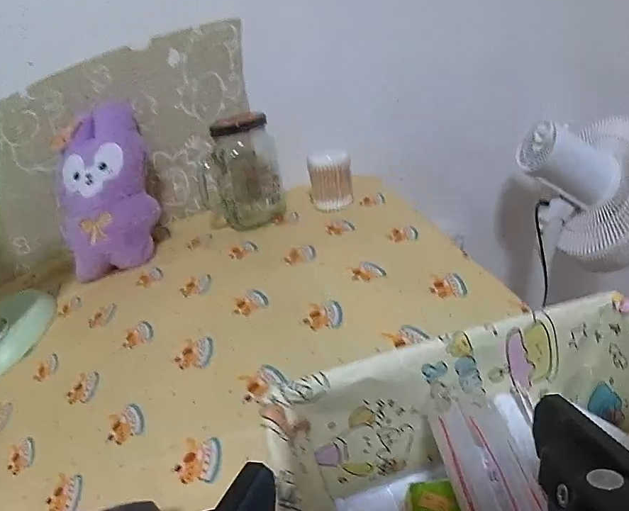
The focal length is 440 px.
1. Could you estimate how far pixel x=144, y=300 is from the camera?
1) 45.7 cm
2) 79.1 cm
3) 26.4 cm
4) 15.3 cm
1
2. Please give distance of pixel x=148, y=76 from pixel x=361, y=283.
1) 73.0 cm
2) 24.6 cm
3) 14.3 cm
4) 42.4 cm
4
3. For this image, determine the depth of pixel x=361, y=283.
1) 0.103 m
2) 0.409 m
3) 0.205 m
2
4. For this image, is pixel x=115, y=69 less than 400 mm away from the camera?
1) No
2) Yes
1
